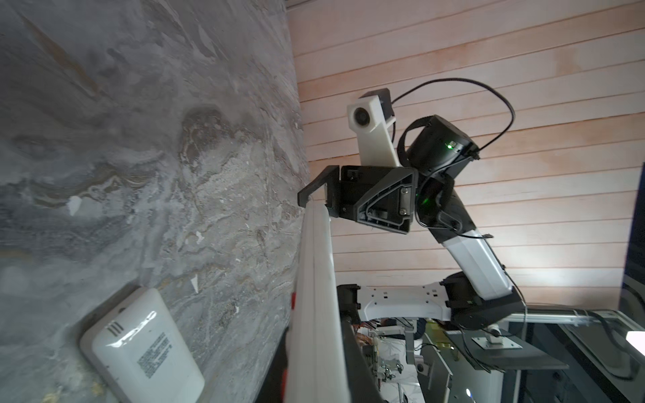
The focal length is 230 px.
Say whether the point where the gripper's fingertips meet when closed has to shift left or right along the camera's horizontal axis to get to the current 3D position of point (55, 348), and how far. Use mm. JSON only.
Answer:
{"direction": "left", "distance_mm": 166}

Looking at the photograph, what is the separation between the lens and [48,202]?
0.478ft

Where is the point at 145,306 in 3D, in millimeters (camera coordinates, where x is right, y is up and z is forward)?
(-139, -75, 184)

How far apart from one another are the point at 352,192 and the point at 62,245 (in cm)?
27.2

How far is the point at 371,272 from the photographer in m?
0.90

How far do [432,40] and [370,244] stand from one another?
634 mm

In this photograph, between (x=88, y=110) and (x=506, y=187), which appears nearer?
(x=88, y=110)

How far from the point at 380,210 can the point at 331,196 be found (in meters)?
0.07

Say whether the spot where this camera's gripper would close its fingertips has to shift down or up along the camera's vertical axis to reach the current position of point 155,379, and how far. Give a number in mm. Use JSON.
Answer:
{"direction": "down", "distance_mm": 83}

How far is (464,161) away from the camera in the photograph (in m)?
0.30

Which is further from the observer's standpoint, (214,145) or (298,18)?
(298,18)

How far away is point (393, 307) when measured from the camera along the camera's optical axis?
50.5cm

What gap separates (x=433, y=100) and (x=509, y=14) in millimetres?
244

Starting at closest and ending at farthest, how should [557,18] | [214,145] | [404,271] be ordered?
[214,145]
[557,18]
[404,271]

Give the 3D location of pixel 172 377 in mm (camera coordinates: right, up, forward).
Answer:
(-129, -143, 204)

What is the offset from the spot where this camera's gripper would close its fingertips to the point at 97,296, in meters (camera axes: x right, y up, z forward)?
(-0.162, -0.010, 0.074)

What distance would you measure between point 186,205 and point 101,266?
9.3 centimetres

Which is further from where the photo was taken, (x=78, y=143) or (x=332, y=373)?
(x=78, y=143)

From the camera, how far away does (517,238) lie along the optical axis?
74.4 centimetres

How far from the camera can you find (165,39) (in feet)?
0.79

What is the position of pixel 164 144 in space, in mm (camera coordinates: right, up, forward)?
(-154, 61, 231)

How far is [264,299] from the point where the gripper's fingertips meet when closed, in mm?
335

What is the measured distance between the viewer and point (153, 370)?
187mm

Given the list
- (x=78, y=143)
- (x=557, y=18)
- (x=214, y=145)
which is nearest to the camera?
(x=78, y=143)

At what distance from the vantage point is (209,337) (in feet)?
0.89

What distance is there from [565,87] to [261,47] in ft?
2.63

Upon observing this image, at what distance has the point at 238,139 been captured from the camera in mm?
358
